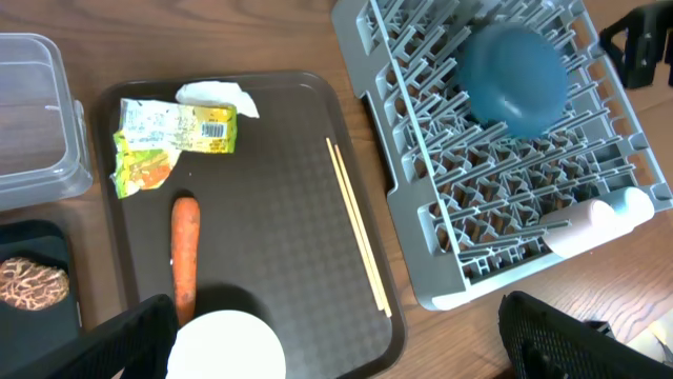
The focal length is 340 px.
The black tray near (58, 253) is placed, relative to the carrot near (184, 258), to the left in this shot.
Side of the gripper the paper near (216, 97) is on (as seen in the image): left
Left/right direction to push the wrapper near (169, 142) to the black tray near (58, 253): left.
